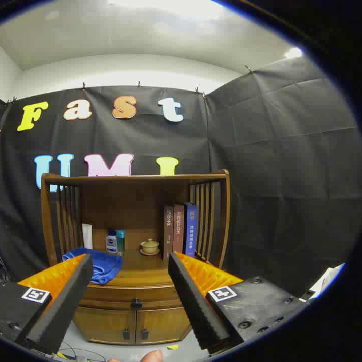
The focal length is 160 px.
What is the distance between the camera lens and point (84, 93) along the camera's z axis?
109.4cm

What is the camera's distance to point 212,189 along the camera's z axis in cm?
59.4

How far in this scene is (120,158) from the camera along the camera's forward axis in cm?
112.5

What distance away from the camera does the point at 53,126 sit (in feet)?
3.128

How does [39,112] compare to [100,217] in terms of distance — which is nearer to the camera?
[100,217]

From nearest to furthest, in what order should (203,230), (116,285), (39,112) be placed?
1. (116,285)
2. (203,230)
3. (39,112)

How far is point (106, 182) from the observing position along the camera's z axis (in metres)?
0.464

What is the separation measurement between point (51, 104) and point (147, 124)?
0.904 meters

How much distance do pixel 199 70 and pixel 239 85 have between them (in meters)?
0.799

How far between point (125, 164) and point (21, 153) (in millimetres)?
887

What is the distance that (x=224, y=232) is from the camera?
1.558 feet

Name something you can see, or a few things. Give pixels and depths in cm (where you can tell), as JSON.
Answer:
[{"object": "back panel", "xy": [133, 201], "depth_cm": 75.3}, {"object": "white tube", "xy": [86, 236], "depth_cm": 61.4}, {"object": "brown wooden cabinet", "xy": [133, 311]}, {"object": "blue cloth", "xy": [101, 265], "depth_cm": 43.4}, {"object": "saucer", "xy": [149, 253], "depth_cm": 65.4}, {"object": "countertop", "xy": [140, 274], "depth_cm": 49.7}]

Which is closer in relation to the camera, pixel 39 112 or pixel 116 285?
pixel 116 285

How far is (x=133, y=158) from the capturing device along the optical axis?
116.3 cm

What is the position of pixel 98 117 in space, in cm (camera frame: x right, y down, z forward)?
(-61.9, -60.1, 110.5)

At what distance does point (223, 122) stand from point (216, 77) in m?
0.979

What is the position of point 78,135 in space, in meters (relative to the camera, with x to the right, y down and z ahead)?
(-0.749, -0.416, 1.027)

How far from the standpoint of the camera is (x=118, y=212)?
73.0 centimetres
